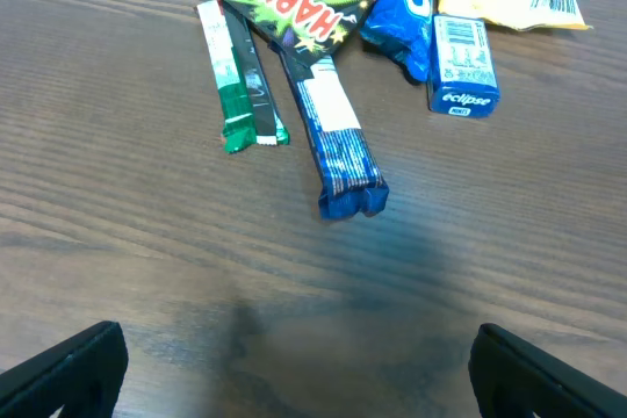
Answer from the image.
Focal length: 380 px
The fingertips would draw level with the yellow foil snack packet after a forward move of 24.1 centimeters.
For the TCP to aim directly at the yellow foil snack packet, the required in-plane correction is 18.9 centimeters to the right and 7.9 centimeters up.
